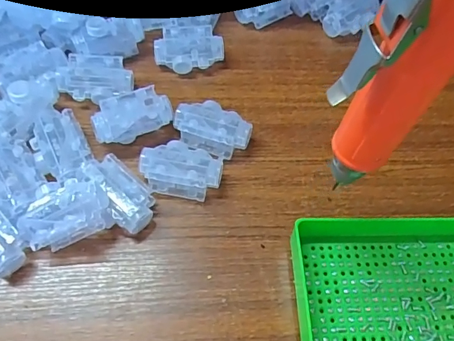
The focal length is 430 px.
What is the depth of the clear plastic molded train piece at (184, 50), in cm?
44.9
